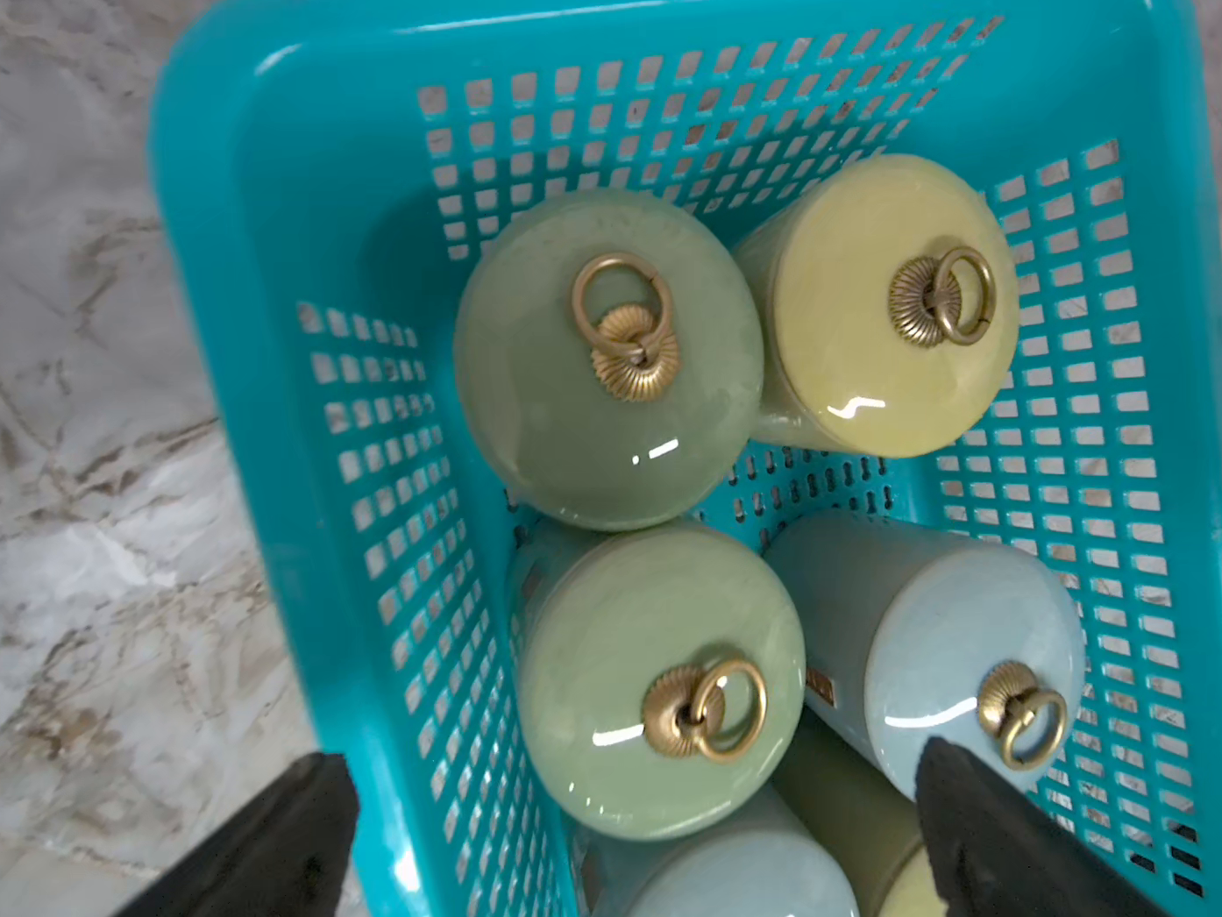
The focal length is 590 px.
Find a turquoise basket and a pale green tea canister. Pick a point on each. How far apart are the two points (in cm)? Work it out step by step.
Turquoise basket: pixel (380, 107), depth: about 12.6 cm
Pale green tea canister: pixel (655, 622), depth: about 14.7 cm
Difference across the image: about 12.4 cm
Depth difference = 14.7 - 12.6 = 2.1 cm
Straight-line distance = sqrt(difference across the image^2 + depth difference^2) = sqrt(12.4^2 + 2.1^2) = 12.6 cm
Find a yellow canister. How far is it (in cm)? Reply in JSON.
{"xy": [877, 272], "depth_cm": 15.9}
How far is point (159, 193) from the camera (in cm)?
10.4
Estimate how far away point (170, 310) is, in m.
0.194
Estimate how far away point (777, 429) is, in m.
0.188
